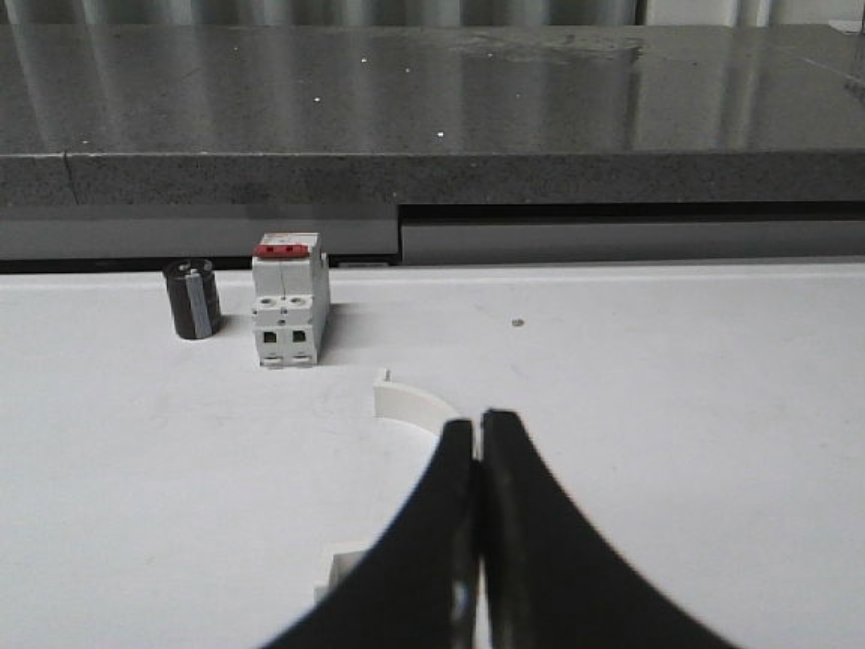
the white breaker at [287, 305] range from camera (cm) = 43.6
camera depth of the dark cylinder at [189, 299] (cm) = 46.9
approx. length of the dark cylinder at [189, 299] (cm) = 5.1
